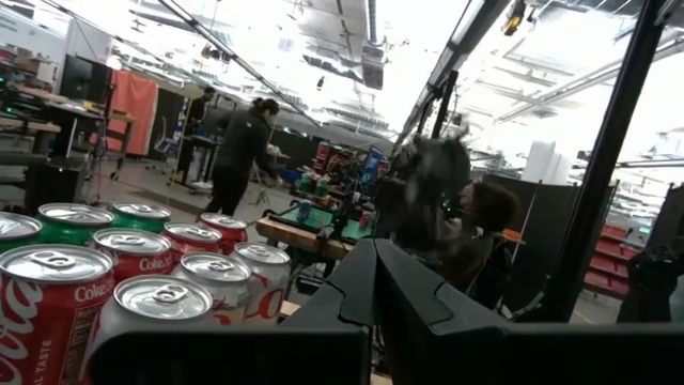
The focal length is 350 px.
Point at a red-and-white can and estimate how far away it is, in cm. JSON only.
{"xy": [136, 249], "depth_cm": 25.5}
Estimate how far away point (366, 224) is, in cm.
214.2
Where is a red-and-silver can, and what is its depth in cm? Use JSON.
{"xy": [56, 276], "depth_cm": 19.1}
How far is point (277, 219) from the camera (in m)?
1.879
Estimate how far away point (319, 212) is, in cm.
214.9
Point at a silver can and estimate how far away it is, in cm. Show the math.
Pixel: (217, 272)
Edges: (193, 253), (246, 309)
Size in the image = √((246 - 193)² + (309 - 253)²) = 77 px
True size ≈ 6.3 cm
Depth = focal length · true size / size in the image = 350 · 6.3 / 77 = 28.6 cm
